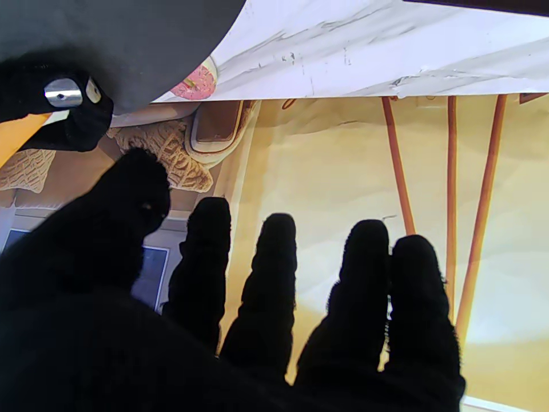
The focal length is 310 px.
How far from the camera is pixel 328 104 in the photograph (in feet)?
1.87

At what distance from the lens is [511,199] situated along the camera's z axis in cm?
46.6

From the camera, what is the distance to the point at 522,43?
365 millimetres

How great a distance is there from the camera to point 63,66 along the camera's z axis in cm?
14.0

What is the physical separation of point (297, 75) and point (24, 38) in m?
0.37

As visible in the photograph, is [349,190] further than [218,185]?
No

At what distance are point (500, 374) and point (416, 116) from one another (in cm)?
37.2

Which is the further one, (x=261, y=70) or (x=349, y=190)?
(x=349, y=190)

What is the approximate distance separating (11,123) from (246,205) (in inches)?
16.37

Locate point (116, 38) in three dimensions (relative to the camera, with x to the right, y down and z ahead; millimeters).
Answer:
(-80, -84, 149)

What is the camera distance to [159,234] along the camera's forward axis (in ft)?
1.88

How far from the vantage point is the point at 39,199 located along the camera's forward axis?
701mm

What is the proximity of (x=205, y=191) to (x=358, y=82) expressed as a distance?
31.0 cm

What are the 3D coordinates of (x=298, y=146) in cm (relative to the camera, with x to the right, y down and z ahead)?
(3.9, -10.6, 56.3)

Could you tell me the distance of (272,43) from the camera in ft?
1.25

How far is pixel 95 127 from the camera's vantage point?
17.1 centimetres

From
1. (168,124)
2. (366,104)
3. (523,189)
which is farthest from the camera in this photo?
(168,124)

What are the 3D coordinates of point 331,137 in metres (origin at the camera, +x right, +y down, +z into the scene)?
(0.095, -0.117, 0.551)

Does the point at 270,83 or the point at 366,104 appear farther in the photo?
the point at 366,104

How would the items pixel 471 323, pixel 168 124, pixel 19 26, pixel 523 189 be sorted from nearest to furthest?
pixel 19 26, pixel 471 323, pixel 523 189, pixel 168 124

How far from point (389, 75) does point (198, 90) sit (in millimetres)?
257

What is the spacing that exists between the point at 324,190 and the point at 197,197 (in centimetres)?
23.2

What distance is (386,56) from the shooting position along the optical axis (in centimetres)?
39.7
